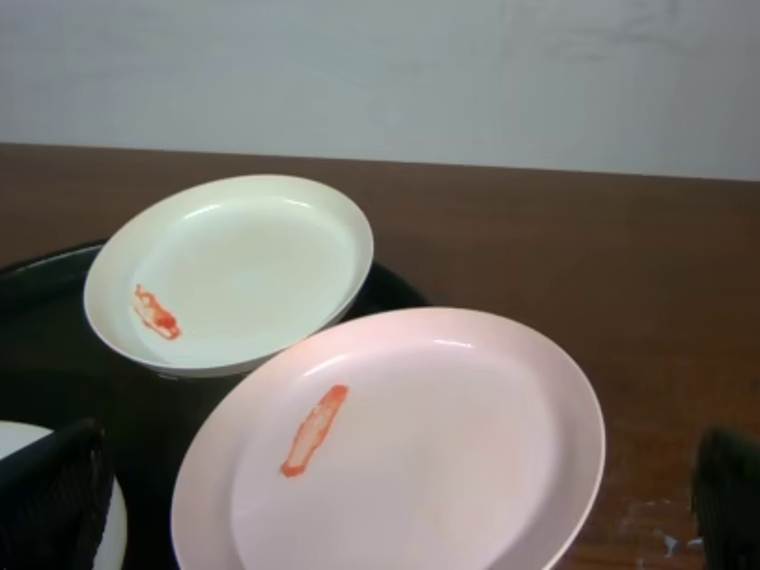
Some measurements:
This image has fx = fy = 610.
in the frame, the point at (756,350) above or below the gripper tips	Above
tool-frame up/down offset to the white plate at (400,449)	Down 14.0 cm
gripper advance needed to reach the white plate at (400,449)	14.5 cm
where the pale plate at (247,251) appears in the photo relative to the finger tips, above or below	Above
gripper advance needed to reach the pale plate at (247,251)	32.0 cm
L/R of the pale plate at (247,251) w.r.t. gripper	Left
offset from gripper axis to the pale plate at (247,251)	Left 11.1 cm and down 12.3 cm
